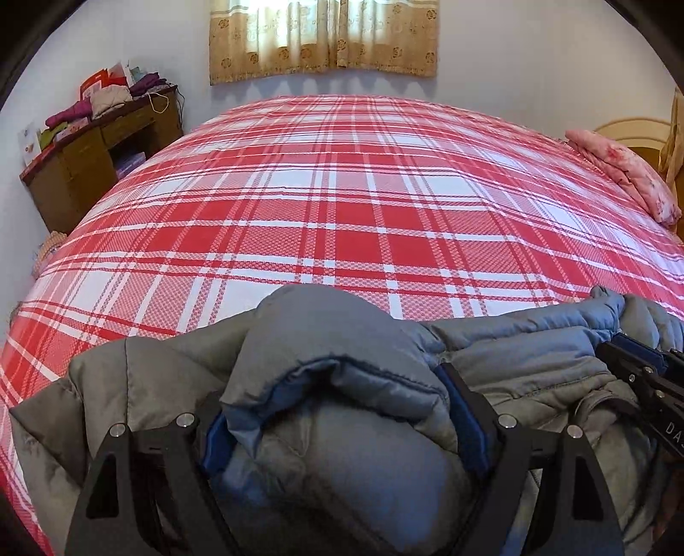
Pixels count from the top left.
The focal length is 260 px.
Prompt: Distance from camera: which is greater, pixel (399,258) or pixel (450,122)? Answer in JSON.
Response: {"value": "pixel (450,122)"}

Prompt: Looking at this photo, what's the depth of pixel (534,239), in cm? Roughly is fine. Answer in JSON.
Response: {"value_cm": 19}

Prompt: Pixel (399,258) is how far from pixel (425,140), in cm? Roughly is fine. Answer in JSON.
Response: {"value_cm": 30}

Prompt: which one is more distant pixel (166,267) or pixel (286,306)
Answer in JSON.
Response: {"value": "pixel (166,267)"}

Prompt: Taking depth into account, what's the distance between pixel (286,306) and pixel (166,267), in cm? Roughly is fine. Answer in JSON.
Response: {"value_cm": 14}

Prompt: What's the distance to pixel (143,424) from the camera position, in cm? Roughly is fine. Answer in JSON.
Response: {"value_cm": 7}

